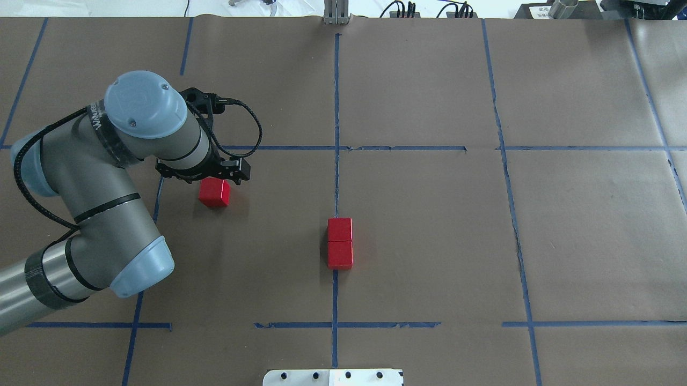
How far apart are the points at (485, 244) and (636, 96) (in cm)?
58.3
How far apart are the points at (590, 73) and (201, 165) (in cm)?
99.3
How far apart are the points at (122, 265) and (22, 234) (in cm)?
58.8
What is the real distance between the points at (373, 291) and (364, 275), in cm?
3.8
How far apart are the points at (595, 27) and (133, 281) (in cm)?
124.0
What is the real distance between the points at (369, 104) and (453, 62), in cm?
25.7
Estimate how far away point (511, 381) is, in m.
0.721
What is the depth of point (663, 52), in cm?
100.6
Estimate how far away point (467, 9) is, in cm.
113.1
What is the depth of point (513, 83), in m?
0.973
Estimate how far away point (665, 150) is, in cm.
90.0
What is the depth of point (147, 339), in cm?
74.1
